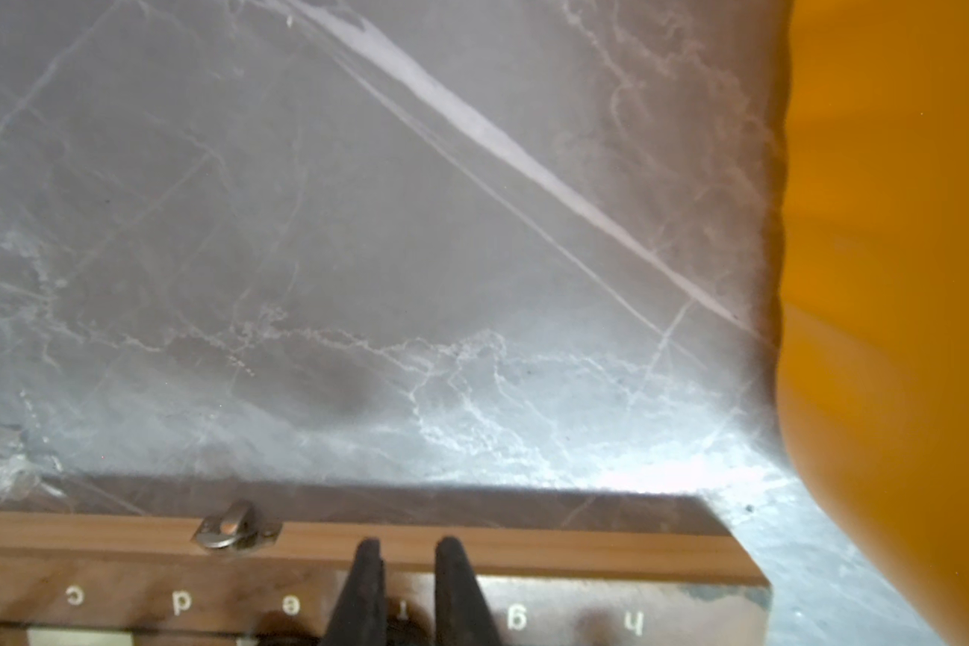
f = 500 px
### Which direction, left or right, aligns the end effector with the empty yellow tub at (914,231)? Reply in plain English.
Relative to the end effector, the empty yellow tub at (914,231) falls on the right.

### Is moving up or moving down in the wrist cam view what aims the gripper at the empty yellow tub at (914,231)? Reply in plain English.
To face the empty yellow tub at (914,231) head-on, the arm should shift in its camera frame up.

